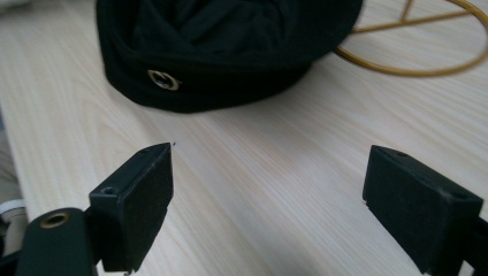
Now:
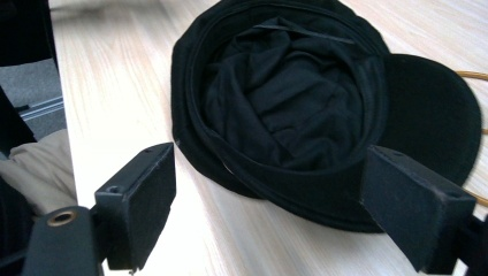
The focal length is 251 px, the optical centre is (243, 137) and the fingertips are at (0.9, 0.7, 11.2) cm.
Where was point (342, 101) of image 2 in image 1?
[260, 13]
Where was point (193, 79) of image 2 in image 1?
[115, 18]
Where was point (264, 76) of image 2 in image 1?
[188, 13]
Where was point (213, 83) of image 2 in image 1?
[138, 23]
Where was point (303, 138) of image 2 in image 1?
[231, 54]
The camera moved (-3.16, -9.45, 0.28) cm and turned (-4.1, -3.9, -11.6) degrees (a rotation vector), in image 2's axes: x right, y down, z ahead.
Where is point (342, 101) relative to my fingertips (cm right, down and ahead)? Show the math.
In image 1: (260, 13)
Lens distortion: small
With the camera's turn undone = (260, 13) rotated by (4.1, 3.9, 11.6) degrees = (306, -3)
Disparity in y = -3 - 101 = -104 px
Pixels from centre = -3 - 137 = -140 px
Depth = (focal length · move down - pixels from centre · move ahead) / disparity = (251 · (-9.45) - (-140) · 0.28) / (-104) = (-2371.95 - (-39.2)) / (-104) = -2332.75 / (-104) = 22.4 cm
Right of the camera = (x - centre x) · depth / focal length = (342 - 243) · 22.4 / 251 = 8.8 cm
Down from the camera = (y - centre y) · depth / focal length = (101 - 137) · 22.4 / 251 = -3.2 cm
From the fingertips = (right, down, depth) - fingertips = (8.8, -3.2, 22.4) - (0.9, 0.7, 11.2) = (7.9, -3.9, 11.2) cm
Would the fingertips close on that exact spot? no
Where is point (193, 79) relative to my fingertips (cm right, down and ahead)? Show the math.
In image 1: (115, 18)
Lens distortion: small
With the camera's turn undone = (115, 18) rotated by (4.1, 3.9, 11.6) degrees = (159, -23)
Disparity in y = -23 - 79 = -102 px
Pixels from centre = -23 - 137 = -160 px
Depth = (focal length · move down - pixels from centre · move ahead) / disparity = (251 · (-9.45) - (-160) · 0.28) / (-102) = (-2371.95 - (-44.8)) / (-102) = -2327.15 / (-102) = 22.8 cm
Right of the camera = (x - centre x) · depth / focal length = (193 - 243) · 22.8 / 251 = -4.5 cm
Down from the camera = (y - centre y) · depth / focal length = (79 - 137) · 22.8 / 251 = -5.3 cm
From the fingertips = (right, down, depth) - fingertips = (-4.5, -5.3, 22.8) - (0.9, 0.7, 11.2) = (-5.4, -6.0, 11.6) cm
Would the fingertips close on that exact spot? no
